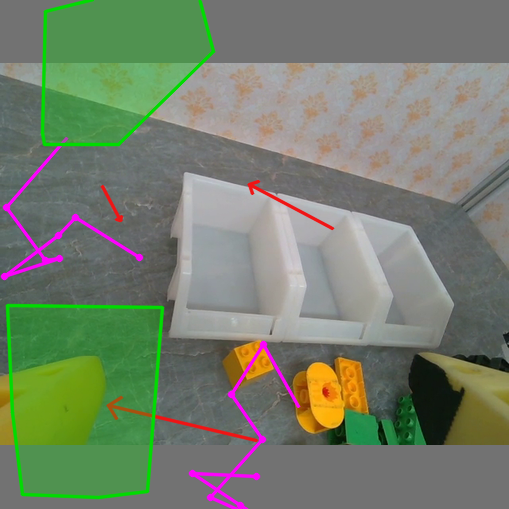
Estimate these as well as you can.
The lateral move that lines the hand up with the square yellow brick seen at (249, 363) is 6 millimetres left.
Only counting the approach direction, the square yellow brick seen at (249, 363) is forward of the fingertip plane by 153 millimetres.
